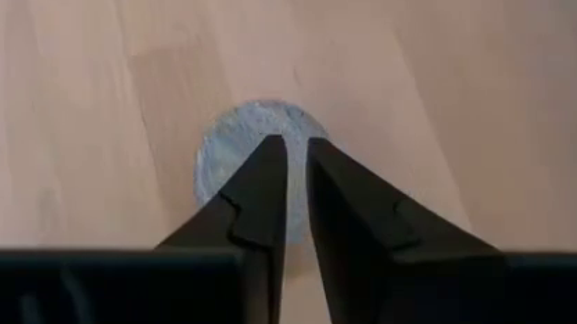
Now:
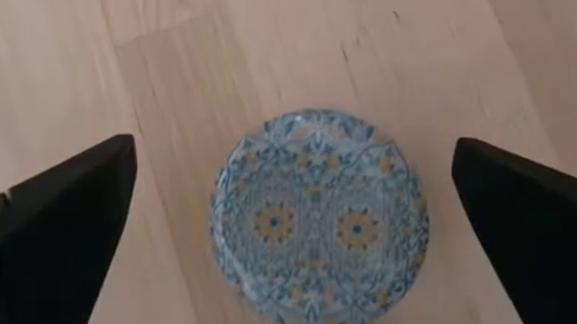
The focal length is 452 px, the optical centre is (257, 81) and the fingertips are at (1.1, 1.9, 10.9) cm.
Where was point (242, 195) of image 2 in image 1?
[215, 156]
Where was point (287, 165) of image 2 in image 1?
[247, 134]
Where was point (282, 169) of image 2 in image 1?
[243, 137]
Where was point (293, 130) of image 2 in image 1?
[252, 109]
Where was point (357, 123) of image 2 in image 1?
[295, 110]
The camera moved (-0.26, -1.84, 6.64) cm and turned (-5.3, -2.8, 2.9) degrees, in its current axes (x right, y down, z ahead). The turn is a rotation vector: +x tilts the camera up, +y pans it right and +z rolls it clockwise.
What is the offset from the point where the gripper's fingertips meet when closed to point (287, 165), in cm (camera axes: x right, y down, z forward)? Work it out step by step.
Same point in image 1: (247, 134)
Lens distortion: small
With the camera's turn undone = (247, 134) rotated by (5.3, 2.8, -2.9) degrees = (271, 92)
Parallax in y = 92 - 165 = -73 px
Pixels from centre = 92 - 81 = 11 px
Depth = (focal length × move down - pixels from centre × move ahead) / parallax = (452 × (-1.84) - 11 × 6.64) / (-73) = (-831.68 - 73.04) / (-73) = -904.72 / (-73) = 12.4 cm
Right of the camera = (x - centre x) × depth / focal length = (287 - 257) × 12.4 / 452 = 0.8 cm
Down from the camera = (y - centre y) × depth / focal length = (165 - 81) × 12.4 / 452 = 2.3 cm
Offset = (right, down, depth) - fingertips = (0.8, 2.3, 12.4) - (1.1, 1.9, 10.9) = (-0.3, 0.4, 1.5) cm
Between the fingers? maybe
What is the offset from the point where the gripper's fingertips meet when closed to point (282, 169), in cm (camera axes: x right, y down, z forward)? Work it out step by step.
Same point in image 1: (243, 137)
Lens distortion: small
With the camera's turn undone = (243, 137) rotated by (5.3, 2.8, -2.9) degrees = (267, 95)
Parallax in y = 95 - 169 = -74 px
Pixels from centre = 95 - 81 = 14 px
Depth = (focal length × move down - pixels from centre × move ahead) / parallax = (452 × (-1.84) - 14 × 6.64) / (-74) = (-831.68 - 92.96) / (-74) = -924.64 / (-74) = 12.5 cm
Right of the camera = (x - centre x) × depth / focal length = (282 - 257) × 12.5 / 452 = 0.7 cm
Down from the camera = (y - centre y) × depth / focal length = (169 - 81) × 12.5 / 452 = 2.4 cm
Offset = (right, down, depth) - fingertips = (0.7, 2.4, 12.5) - (1.1, 1.9, 10.9) = (-0.4, 0.5, 1.6) cm
Between the fingers? maybe
